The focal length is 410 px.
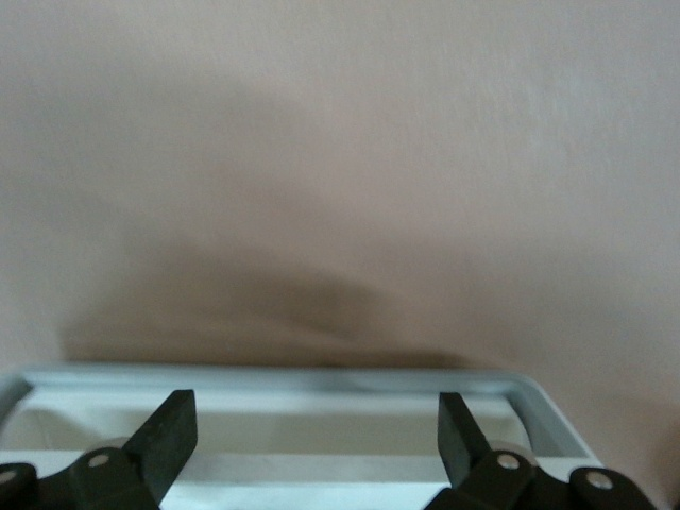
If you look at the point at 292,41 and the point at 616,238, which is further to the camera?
the point at 616,238

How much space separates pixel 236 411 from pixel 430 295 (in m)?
0.114

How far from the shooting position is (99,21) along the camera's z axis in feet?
0.554

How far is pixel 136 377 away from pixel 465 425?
16.7 cm

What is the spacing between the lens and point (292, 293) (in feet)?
0.694

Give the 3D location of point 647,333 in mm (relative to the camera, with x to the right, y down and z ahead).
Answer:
(164, 40, 219)

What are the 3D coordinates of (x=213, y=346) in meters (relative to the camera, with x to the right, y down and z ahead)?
(-0.071, 0.047, 0.223)

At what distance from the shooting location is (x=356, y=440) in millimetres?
210

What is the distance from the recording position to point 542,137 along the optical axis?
0.184m

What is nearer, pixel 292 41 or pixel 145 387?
pixel 292 41

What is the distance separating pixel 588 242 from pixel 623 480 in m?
0.134

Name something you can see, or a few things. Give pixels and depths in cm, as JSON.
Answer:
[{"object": "open drawer", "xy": [320, 384], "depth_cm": 21.2}]

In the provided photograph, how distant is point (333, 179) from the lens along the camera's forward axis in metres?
0.191

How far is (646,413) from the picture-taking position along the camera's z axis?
0.238m

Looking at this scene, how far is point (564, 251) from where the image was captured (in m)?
0.203

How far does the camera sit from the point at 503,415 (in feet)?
0.681

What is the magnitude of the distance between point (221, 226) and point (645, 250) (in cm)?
20.9
